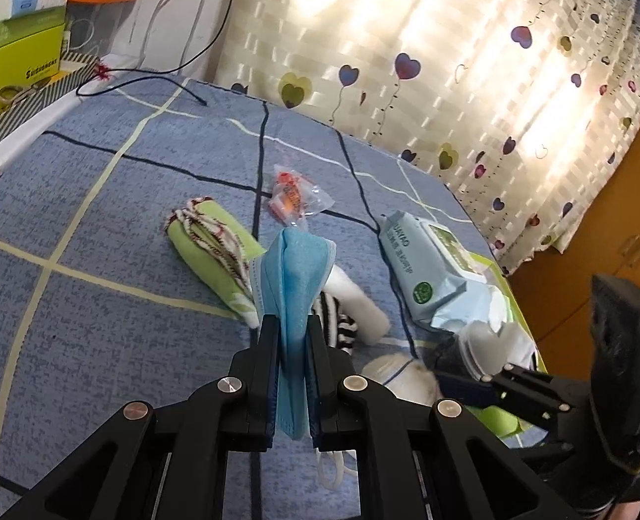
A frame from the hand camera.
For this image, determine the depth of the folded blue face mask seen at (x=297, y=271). approx. 11.0 cm
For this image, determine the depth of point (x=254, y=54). approx. 48.0 cm
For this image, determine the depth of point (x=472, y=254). approx. 46.2 cm
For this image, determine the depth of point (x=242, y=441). approx. 6.6 cm
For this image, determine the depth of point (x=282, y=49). approx. 48.9 cm
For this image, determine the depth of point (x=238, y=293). approx. 20.6 cm
